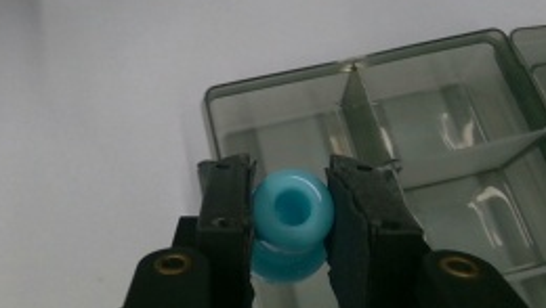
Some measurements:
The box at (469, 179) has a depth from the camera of 22 cm.
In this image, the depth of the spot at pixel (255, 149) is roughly 22 cm.
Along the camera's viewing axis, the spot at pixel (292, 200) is 8 cm out.
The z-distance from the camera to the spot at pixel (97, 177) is 22 cm.
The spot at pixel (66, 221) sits 21 cm from the camera.
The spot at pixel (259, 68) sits 24 cm from the camera.
